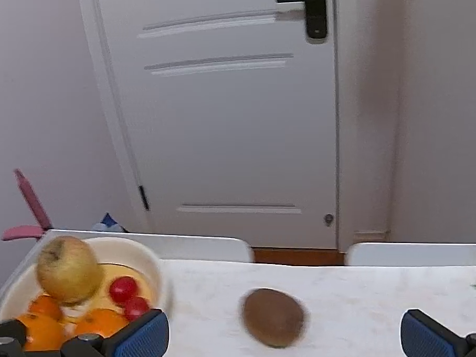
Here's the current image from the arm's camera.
(1) Would you mind estimating how wide the brown oval kiwi is?
Solution: 6.1 cm
(2) Give me the depth of the brown oval kiwi.
Solution: 33.7 cm
